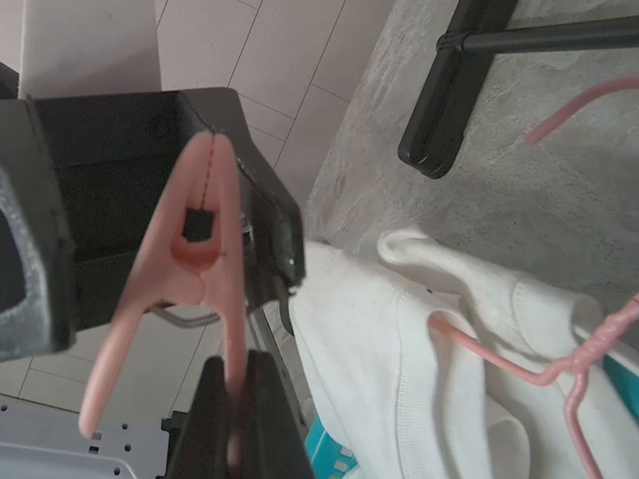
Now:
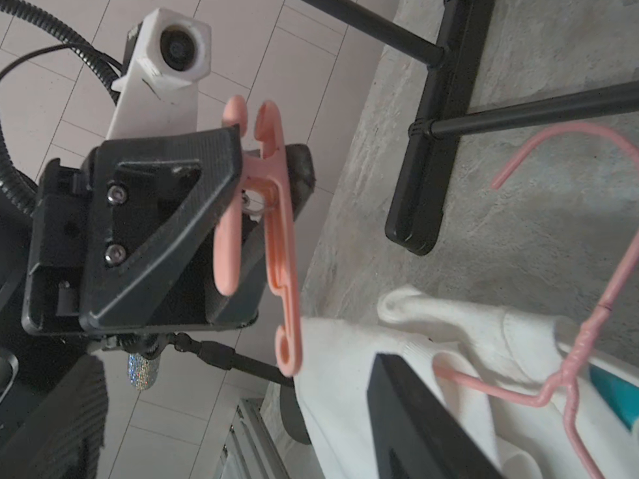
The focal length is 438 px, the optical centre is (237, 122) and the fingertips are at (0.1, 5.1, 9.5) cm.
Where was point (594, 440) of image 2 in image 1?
[595, 429]
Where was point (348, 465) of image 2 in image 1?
[331, 389]
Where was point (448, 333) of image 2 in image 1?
[450, 285]
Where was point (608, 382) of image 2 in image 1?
[625, 376]
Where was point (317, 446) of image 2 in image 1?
[303, 356]
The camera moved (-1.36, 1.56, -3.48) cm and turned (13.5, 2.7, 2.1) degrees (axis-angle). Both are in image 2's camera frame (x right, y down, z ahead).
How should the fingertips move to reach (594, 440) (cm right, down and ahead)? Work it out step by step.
Match in image 1: (595, 429)
Lens distortion: small
With the camera's turn undone = (595, 429) rotated by (-13.5, -2.7, -2.1) degrees = (651, 581)
Parallax in y = 581 - 440 = 141 px
Pixels from centre = 581 - 122 = 459 px
Depth = (focal length * move down - pixels from centre * move ahead) / parallax = (438 * 1.56 - 459 * (-3.48)) / 141 = (683.28 - (-1597.32)) / 141 = 2280.6 / 141 = 16.2 cm
Right of the camera ≈ 13.3 cm
Down from the camera ≈ 11.0 cm
Offset = (right, down, depth) - fingertips = (13.3, 11.0, 16.2) - (0.1, 5.1, 9.5) = (13.2, 5.9, 6.7) cm
Between the fingers? no
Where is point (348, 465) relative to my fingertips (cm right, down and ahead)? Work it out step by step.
Match in image 1: (331, 389)
Lens distortion: small
With the camera's turn undone = (331, 389) rotated by (-13.5, -2.7, -2.1) degrees = (340, 549)
Parallax in y = 549 - 465 = 84 px
Pixels from centre = 549 - 122 = 427 px
Depth = (focal length * move down - pixels from centre * move ahead) / parallax = (438 * 1.56 - 427 * (-3.48)) / 84 = (683.28 - (-1485.96)) / 84 = 2169.24 / 84 = 25.8 cm
Right of the camera ≈ 6.6 cm
Down from the camera ≈ 18.8 cm
Offset = (right, down, depth) - fingertips = (6.6, 18.8, 25.8) - (0.1, 5.1, 9.5) = (6.5, 13.7, 16.3) cm
Between the fingers? no
